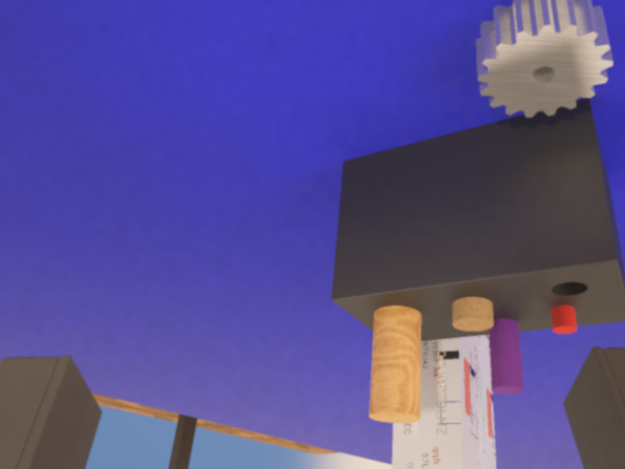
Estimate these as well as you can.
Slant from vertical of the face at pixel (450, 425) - 0 deg
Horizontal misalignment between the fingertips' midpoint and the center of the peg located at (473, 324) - 14 centimetres
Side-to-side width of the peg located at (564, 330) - 1 centimetre
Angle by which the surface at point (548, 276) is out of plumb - 89 deg
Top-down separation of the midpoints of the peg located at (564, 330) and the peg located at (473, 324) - 4 centimetres
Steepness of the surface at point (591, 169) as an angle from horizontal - 90 deg
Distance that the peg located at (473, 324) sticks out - 1 centimetre
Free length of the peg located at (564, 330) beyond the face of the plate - 1 centimetre
